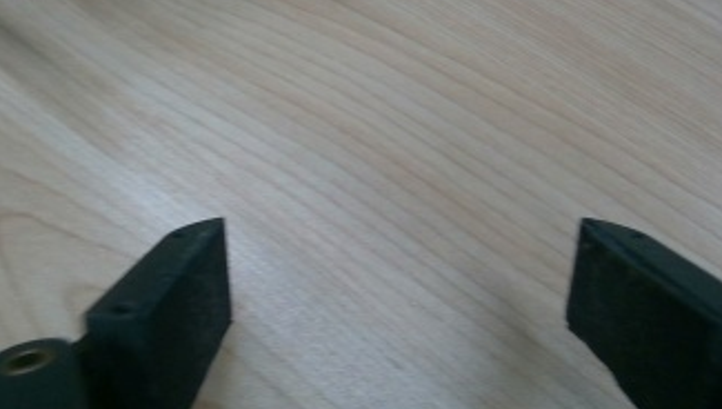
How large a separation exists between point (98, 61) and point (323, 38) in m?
0.067

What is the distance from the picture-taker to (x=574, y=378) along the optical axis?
109 millimetres

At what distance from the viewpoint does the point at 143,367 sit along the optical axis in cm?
6.1

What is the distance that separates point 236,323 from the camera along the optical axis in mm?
108

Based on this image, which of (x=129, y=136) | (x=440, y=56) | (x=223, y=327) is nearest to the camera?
(x=223, y=327)

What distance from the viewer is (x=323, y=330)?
109 millimetres

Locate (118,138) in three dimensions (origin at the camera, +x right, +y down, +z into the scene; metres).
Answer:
(-0.065, -0.018, 0.129)

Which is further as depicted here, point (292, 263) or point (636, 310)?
point (292, 263)

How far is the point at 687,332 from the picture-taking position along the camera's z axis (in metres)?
0.065

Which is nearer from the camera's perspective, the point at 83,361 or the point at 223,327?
the point at 83,361

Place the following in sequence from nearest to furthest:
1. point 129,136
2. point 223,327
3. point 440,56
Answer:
point 223,327 → point 129,136 → point 440,56

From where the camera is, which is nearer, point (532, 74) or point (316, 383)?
point (316, 383)

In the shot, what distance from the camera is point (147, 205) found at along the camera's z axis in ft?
0.395

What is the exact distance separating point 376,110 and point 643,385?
9.7cm

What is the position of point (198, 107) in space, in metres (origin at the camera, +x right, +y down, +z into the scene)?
(-0.046, -0.027, 0.137)

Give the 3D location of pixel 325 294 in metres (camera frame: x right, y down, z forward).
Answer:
(-0.008, 0.021, 0.114)

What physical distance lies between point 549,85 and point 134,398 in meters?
0.144

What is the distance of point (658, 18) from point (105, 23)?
0.625ft

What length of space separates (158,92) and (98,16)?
3.8 centimetres

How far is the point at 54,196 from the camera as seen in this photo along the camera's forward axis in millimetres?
119

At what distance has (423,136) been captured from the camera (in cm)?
14.0

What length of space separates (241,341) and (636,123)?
133 millimetres

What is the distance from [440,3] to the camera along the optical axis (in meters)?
0.169
